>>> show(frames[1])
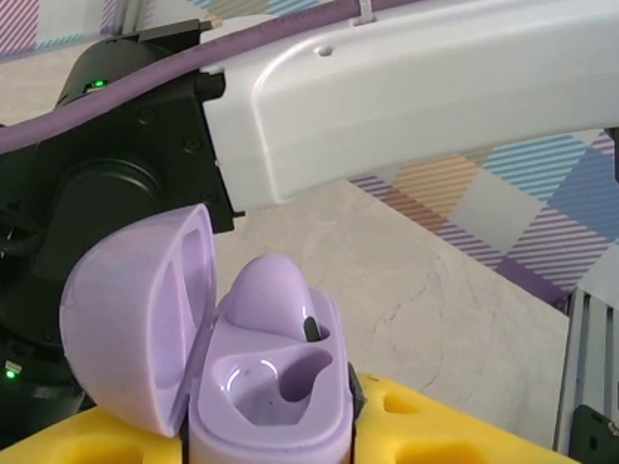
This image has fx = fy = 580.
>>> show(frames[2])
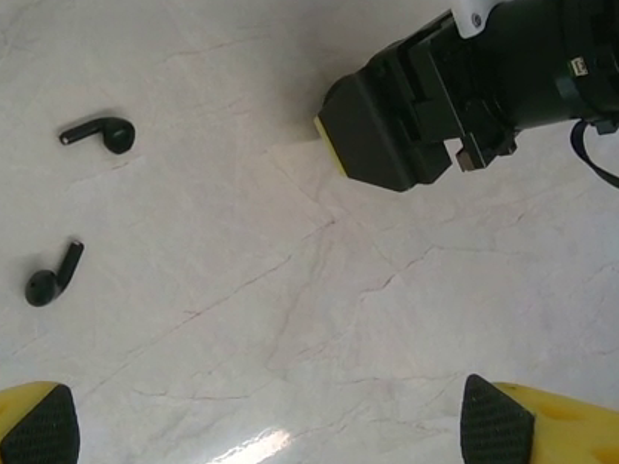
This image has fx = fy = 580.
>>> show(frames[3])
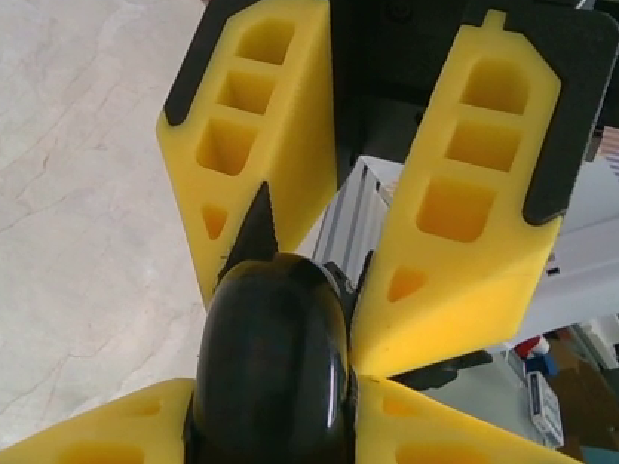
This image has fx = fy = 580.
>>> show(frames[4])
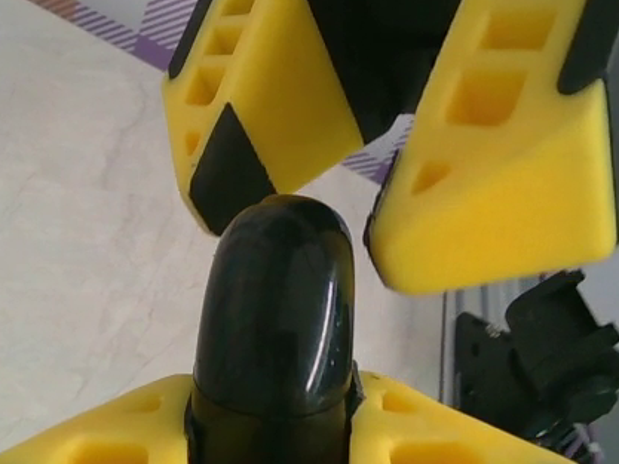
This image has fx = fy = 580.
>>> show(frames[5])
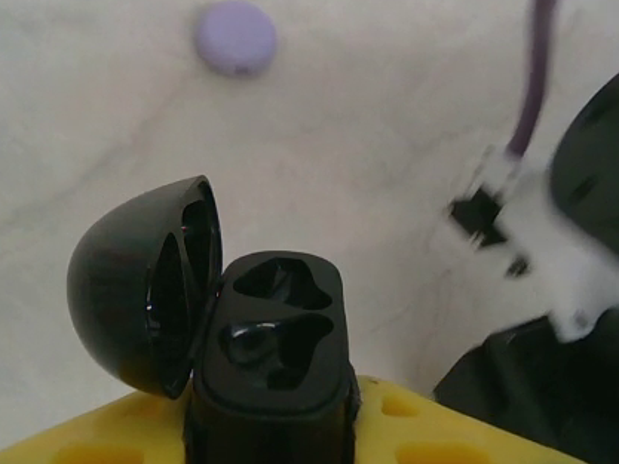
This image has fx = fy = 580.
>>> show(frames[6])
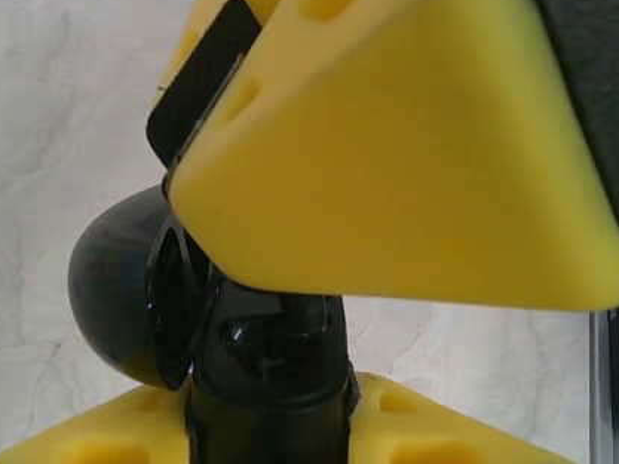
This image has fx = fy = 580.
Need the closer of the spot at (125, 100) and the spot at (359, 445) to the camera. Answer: The spot at (359, 445).
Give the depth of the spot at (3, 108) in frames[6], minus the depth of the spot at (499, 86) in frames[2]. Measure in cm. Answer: 11.2 cm.
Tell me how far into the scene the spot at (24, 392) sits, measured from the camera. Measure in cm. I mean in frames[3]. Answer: 30.1 cm.
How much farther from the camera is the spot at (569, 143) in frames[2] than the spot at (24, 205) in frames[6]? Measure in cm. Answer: 16.3 cm.
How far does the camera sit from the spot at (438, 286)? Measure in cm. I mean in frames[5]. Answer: 33.8 cm.
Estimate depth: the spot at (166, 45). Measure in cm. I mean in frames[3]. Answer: 51.2 cm.
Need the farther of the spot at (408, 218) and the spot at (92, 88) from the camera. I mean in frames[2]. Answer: The spot at (408, 218).
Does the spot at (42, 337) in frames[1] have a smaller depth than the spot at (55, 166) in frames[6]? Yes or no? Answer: Yes.
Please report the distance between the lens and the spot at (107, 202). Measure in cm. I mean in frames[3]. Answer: 39.2 cm.
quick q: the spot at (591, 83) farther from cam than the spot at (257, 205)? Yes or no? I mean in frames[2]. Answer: No.
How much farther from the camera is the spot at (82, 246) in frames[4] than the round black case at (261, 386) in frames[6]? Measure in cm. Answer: 37.7 cm.
